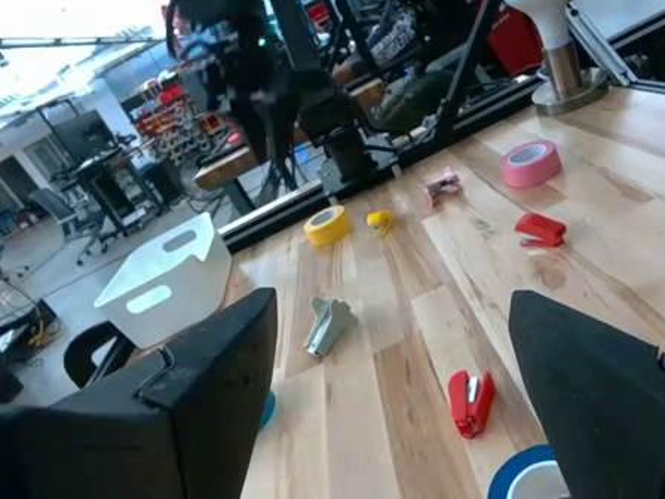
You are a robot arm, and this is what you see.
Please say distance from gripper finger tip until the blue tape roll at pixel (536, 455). About 16.5 cm.
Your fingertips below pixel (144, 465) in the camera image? No.
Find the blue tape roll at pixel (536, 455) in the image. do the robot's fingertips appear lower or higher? Higher.
